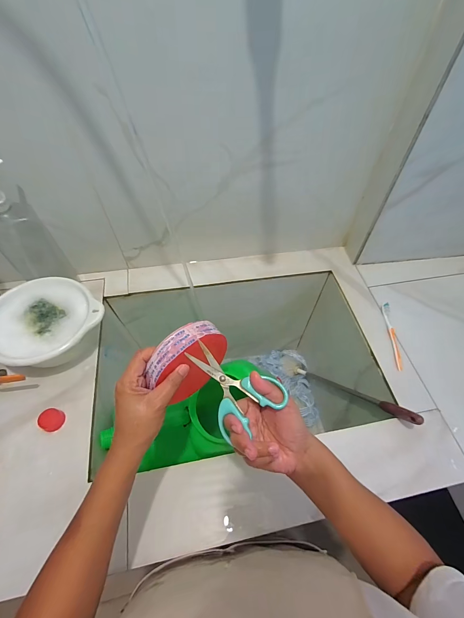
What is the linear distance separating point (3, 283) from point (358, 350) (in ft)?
2.837

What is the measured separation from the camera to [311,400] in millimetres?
921

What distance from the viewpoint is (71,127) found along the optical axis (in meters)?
0.528

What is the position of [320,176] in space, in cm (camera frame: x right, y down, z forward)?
(19.7, -28.1, 64.1)

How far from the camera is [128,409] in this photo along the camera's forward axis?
30.4 centimetres

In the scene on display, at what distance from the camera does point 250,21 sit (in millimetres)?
457

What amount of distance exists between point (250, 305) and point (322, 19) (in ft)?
2.182

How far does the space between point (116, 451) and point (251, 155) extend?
56.2 centimetres

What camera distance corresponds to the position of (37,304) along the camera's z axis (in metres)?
0.599

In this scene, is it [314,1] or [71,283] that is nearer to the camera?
[314,1]

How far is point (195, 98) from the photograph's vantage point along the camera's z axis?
53.1cm

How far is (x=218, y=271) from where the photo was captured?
0.756 meters

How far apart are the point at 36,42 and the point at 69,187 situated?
0.653 ft

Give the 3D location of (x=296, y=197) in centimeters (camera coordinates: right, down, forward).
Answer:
(15.2, -24.7, 66.8)

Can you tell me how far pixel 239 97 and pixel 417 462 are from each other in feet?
2.382

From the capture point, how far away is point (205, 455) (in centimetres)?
48.7

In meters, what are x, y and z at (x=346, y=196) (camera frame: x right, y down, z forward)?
(0.271, -0.256, 0.677)

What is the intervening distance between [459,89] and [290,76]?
336 mm

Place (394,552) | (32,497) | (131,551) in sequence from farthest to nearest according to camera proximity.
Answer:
(32,497)
(131,551)
(394,552)

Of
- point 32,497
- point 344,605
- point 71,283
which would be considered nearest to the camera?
point 344,605

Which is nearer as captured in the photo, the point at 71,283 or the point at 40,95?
the point at 40,95

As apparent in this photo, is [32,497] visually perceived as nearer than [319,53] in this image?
Yes

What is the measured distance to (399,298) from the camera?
2.284 feet
